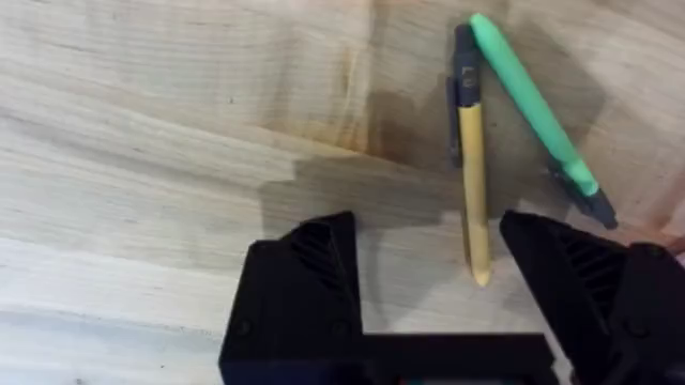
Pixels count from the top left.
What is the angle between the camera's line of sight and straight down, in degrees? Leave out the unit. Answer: 30
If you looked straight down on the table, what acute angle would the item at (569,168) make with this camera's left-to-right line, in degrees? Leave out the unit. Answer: 47
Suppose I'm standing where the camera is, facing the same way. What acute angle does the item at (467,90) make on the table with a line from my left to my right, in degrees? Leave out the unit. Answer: 76
